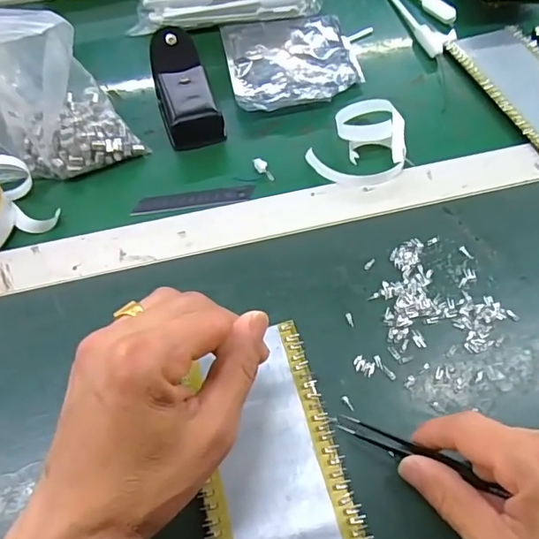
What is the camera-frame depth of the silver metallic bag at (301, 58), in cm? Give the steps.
Edge pixels: (228, 72), (352, 50)
True size across the line of sight ≈ 12.5 cm
Apparent size = √((352 − 228)² + (72 − 50)²) = 126 px
Focal length ≈ 500 px
Depth = focal length × true size ÷ apparent size = 500 × 12.5 ÷ 126 = 49.6 cm
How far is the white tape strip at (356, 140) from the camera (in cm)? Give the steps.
Edge pixels: (305, 153), (406, 153)
True size across the line of sight ≈ 8.6 cm
Apparent size = 406 − 305 = 101 px
Depth = focal length × true size ÷ apparent size = 500 × 8.6 ÷ 101 = 42.6 cm
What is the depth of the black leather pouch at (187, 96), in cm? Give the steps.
Edge pixels: (162, 27), (204, 147)
True size across the line of sight ≈ 11.9 cm
Apparent size = √((204 − 162)² + (147 − 27)²) = 127 px
Depth = focal length × true size ÷ apparent size = 500 × 11.9 ÷ 127 = 46.9 cm
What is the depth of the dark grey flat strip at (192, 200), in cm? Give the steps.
Edge pixels: (133, 208), (252, 192)
True size across the line of sight ≈ 10.1 cm
Apparent size = √((252 − 133)² + (208 − 192)²) = 120 px
Depth = focal length × true size ÷ apparent size = 500 × 10.1 ÷ 120 = 42.1 cm
